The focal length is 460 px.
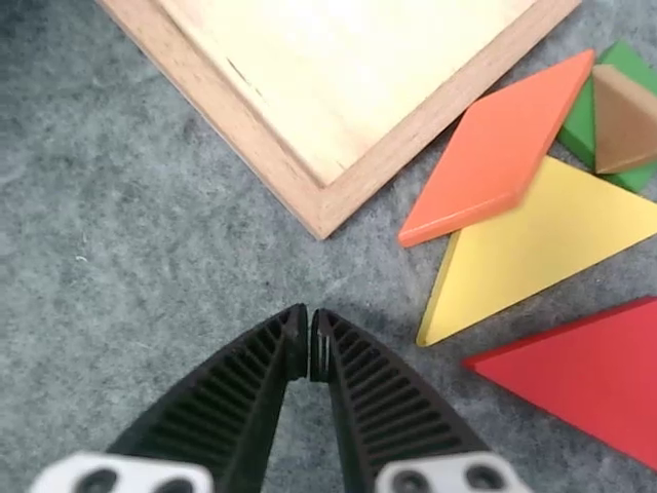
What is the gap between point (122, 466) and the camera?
2.81 inches

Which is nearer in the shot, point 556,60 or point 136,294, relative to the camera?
point 136,294

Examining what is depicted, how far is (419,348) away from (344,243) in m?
0.039

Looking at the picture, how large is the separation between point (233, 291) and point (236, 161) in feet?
0.126

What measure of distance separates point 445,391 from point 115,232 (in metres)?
0.107

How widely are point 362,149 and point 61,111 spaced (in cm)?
8.8

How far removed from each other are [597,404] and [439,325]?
52mm

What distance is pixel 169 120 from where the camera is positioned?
0.138m

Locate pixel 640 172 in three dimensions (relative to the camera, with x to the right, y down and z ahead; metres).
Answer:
(0.101, -0.022, 0.149)

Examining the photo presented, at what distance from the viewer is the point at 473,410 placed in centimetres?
14.1

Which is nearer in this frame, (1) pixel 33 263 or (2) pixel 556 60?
(1) pixel 33 263

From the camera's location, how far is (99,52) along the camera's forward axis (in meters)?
0.137

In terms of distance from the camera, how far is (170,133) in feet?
0.451

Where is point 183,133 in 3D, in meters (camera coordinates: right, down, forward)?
(-0.041, -0.032, 0.138)

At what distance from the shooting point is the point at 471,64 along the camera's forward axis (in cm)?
14.8

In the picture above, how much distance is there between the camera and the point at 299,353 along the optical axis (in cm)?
11.6

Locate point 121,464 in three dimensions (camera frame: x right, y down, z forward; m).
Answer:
(-0.031, 0.034, 0.072)

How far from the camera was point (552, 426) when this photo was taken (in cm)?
14.3

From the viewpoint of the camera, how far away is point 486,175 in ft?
0.436

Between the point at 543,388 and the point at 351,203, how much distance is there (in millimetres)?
77
